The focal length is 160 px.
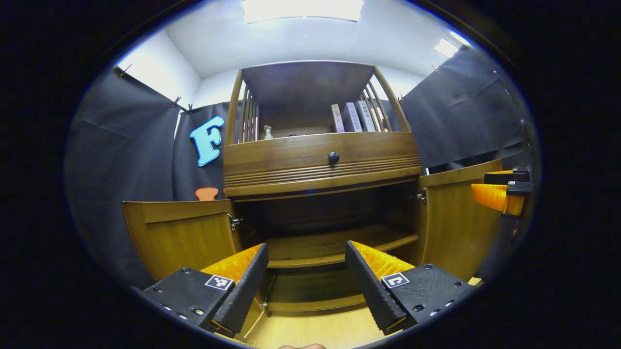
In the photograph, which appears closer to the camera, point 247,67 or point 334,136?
point 334,136

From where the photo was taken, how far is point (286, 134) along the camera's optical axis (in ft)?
2.29

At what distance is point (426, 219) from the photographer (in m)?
0.32

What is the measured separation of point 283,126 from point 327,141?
447 millimetres

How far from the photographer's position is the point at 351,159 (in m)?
0.33

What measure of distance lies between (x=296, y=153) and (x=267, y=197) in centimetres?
12.1

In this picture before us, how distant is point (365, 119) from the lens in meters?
0.55

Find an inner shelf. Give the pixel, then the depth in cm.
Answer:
(335, 245), 45.5 cm

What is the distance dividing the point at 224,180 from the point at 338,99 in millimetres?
663

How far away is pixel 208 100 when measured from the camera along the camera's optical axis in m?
1.17

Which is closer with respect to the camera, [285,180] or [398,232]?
[285,180]

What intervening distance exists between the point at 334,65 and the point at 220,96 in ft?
4.39

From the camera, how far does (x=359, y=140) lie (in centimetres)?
33.8

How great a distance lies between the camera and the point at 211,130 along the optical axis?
0.75 metres

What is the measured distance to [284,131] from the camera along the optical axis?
2.301ft

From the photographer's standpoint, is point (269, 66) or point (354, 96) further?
point (354, 96)

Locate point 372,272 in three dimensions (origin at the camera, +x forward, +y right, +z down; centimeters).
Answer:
(7.7, 4.1, 7.0)

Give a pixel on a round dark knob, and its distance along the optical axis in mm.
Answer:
[334,157], 322 mm

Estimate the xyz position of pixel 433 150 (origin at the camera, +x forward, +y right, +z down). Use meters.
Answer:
(0.803, 0.851, -0.205)

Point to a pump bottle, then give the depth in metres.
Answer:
[268, 133], 0.619 metres
